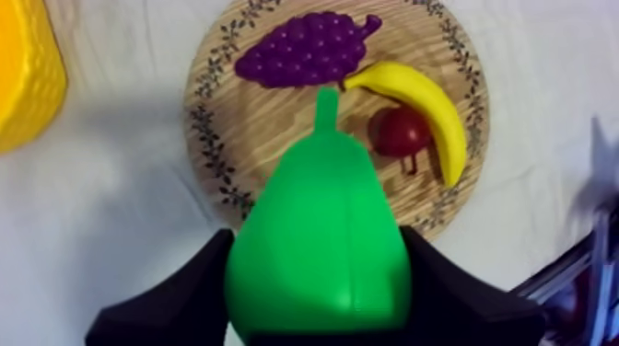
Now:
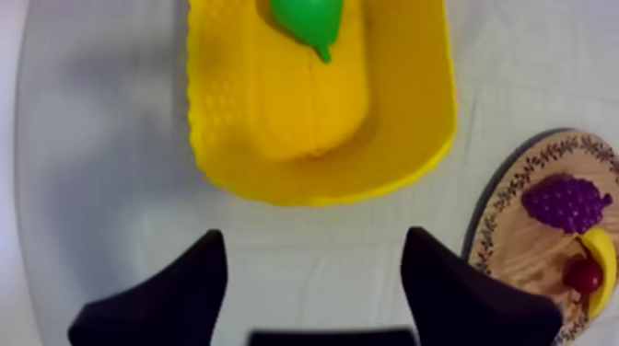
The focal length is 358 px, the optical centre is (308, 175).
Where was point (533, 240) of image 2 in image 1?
[290, 112]
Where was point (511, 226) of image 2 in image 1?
[240, 108]
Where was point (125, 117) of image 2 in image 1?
out of view
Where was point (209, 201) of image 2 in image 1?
out of view
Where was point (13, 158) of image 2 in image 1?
out of view
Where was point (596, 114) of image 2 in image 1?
out of view
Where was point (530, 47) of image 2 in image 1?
out of view
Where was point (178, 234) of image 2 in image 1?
out of view
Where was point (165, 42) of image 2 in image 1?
out of view
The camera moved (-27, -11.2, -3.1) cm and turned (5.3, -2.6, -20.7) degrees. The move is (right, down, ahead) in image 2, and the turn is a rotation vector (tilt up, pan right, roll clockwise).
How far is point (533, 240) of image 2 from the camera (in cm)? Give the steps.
Match in image 1: (290, 112)
Lens distortion: too large to triangulate
Estimated depth ≈ 38.0 cm
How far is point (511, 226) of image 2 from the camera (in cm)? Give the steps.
Match in image 1: (240, 108)
Lens distortion: too large to triangulate
Estimated depth ≈ 37.3 cm
